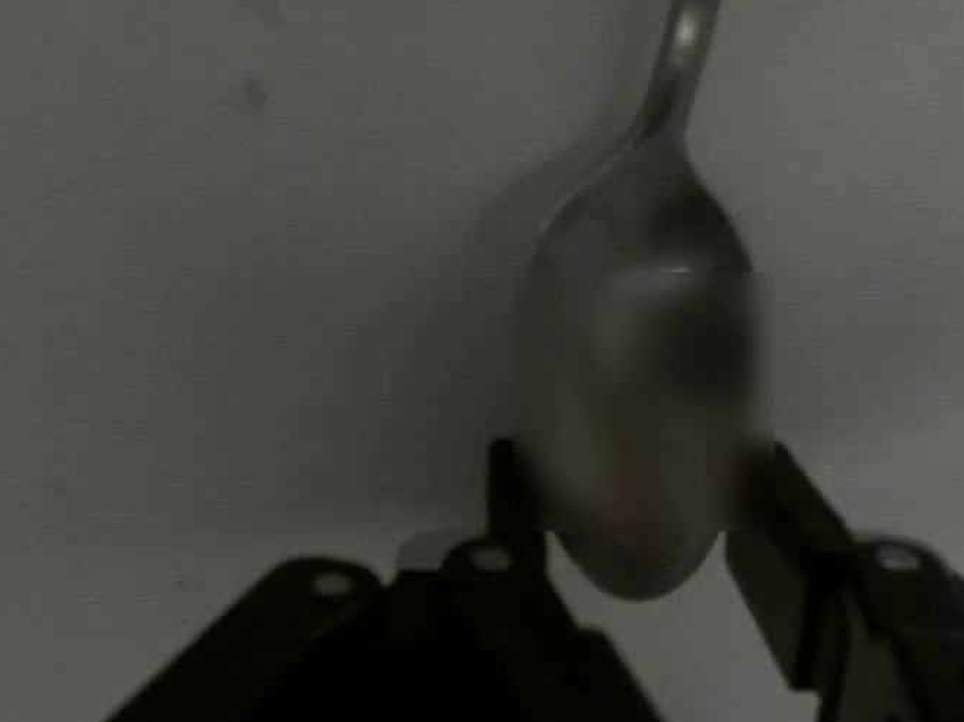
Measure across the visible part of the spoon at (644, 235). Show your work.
Actual size: about 2.9 cm
Edges: (538, 239), (739, 233)
Apparent size = sqrt((739 - 538)^2 + (239 - 233)^2) = 201 px
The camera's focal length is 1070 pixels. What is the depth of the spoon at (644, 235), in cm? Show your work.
Depth = focal length * actual size / apparent size = 1070 * 2.9 / 201 = 15.4 cm
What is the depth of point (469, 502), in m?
0.176
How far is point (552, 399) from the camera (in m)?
0.152
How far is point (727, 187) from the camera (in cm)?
16.5
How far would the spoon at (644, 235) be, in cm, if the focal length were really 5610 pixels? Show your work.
Depth = focal length * actual size / apparent size = 5610 * 2.9 / 201 = 80.9 cm
